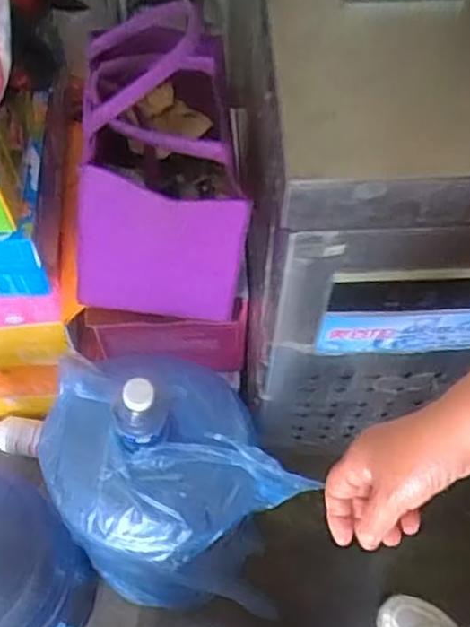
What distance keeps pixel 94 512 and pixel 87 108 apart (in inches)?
17.70

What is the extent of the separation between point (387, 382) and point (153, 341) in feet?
1.16

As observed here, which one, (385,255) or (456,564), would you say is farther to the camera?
(456,564)

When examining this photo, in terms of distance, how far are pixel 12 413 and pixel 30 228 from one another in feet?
1.75

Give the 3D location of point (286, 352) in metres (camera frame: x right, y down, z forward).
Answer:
(0.054, 0.042, 0.715)

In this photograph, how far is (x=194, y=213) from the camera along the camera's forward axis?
64.2 cm

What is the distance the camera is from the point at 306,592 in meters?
1.08

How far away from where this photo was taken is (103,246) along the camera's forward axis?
69.6 centimetres

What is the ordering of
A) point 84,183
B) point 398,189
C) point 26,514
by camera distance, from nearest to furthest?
1. point 398,189
2. point 84,183
3. point 26,514

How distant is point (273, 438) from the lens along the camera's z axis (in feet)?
3.12

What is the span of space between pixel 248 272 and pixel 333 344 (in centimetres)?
20.3

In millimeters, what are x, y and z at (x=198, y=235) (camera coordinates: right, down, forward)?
(-36, -76, 665)

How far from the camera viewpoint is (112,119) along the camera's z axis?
26.67 inches

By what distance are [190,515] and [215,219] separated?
0.35 meters

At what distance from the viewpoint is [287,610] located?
3.505 feet

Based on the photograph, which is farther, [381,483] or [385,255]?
[385,255]

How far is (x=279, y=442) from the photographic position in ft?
3.17

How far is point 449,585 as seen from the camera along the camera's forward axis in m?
1.06

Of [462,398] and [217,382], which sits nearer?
[462,398]

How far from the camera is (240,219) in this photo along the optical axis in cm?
65.0

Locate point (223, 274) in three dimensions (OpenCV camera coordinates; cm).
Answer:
(-1.2, -4.0, 70.7)

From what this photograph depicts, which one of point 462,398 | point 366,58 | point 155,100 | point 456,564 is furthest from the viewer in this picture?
point 456,564
